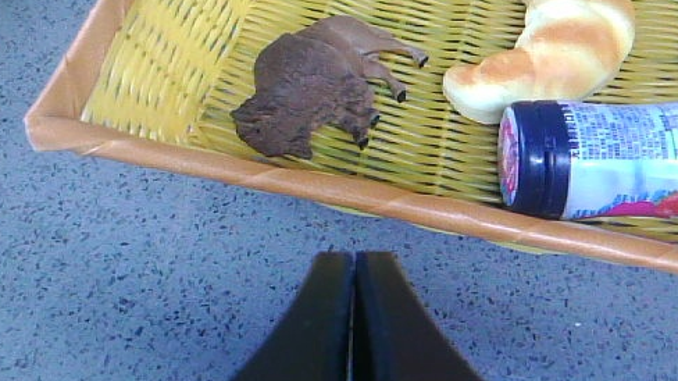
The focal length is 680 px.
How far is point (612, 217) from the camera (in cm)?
27.6
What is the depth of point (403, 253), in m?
0.286
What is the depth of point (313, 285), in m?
0.098
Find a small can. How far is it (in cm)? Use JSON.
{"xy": [614, 161], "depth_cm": 25.5}
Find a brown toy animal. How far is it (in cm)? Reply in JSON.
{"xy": [316, 86], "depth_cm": 28.7}
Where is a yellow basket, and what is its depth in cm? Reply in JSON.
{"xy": [163, 149], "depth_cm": 22.2}
